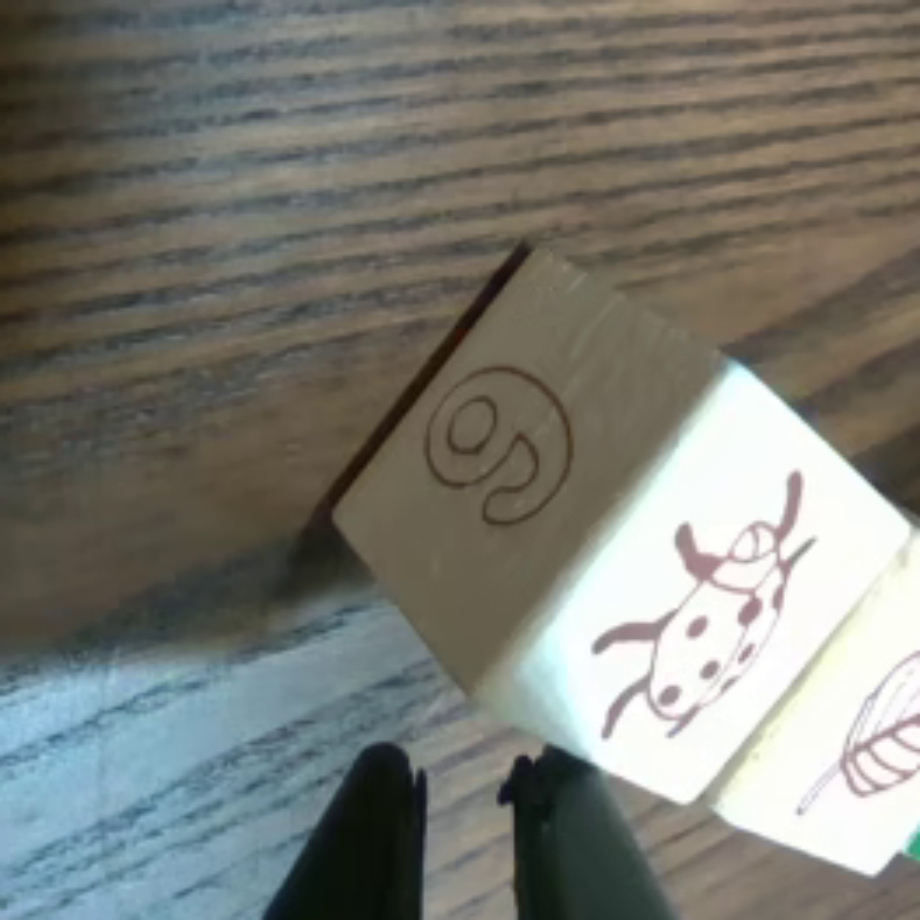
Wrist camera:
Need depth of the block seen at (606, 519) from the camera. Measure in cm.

8.1 centimetres.

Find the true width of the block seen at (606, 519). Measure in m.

It's about 0.040 metres across.

